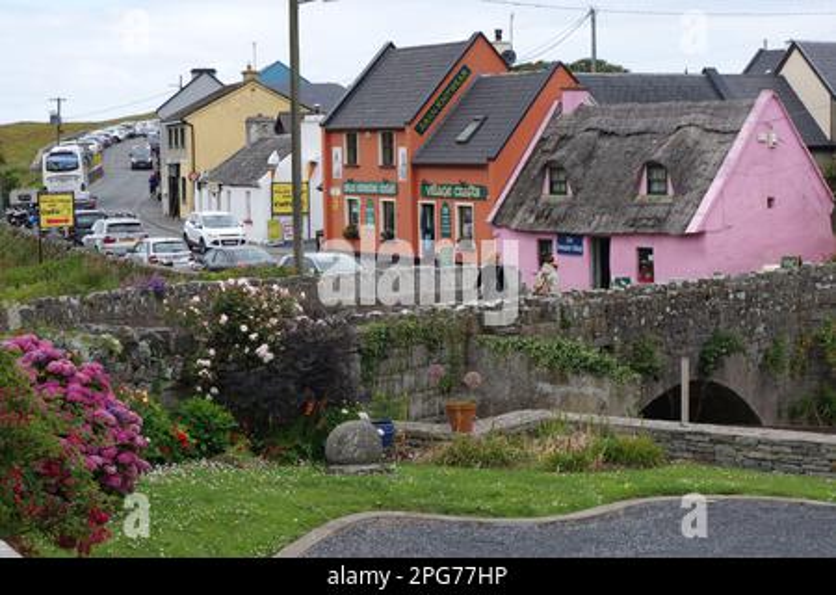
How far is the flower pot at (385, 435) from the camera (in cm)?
1762.5
